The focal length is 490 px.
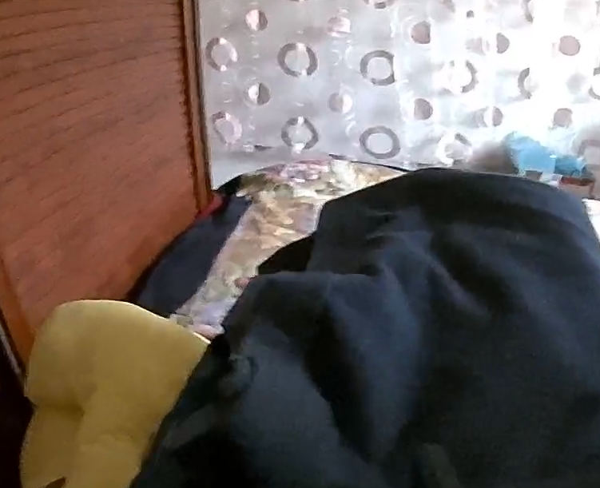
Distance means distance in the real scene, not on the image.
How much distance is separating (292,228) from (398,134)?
3.759 feet

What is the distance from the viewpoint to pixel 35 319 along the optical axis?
56.1 cm

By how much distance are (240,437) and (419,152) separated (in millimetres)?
1941

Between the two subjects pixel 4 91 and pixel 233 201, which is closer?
pixel 4 91

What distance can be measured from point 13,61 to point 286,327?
523 mm

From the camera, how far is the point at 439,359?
15.3 cm

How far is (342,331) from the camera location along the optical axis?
5.84 inches

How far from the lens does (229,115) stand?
6.621 feet

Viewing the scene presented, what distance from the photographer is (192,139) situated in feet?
3.438

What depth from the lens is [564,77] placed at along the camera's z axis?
1703 millimetres

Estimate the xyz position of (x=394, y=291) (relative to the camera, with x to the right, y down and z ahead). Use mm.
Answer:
(33, 16, 173)

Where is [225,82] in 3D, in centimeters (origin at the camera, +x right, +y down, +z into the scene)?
(-30.4, -67.5, 196.3)

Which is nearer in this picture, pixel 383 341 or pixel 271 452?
pixel 271 452

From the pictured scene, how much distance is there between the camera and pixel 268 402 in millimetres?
121

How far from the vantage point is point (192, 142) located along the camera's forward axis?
41.31 inches

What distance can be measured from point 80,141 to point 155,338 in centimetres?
42.6

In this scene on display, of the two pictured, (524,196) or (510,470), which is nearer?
(510,470)

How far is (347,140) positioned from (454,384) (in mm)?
1892

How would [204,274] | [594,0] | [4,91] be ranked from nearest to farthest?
[4,91] < [204,274] < [594,0]

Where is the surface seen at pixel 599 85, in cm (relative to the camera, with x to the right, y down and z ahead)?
(118.3, -70.6, 167.8)

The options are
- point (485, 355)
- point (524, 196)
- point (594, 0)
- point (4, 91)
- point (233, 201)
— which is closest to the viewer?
point (485, 355)

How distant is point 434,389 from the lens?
14.4 centimetres

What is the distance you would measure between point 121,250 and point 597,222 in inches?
43.18
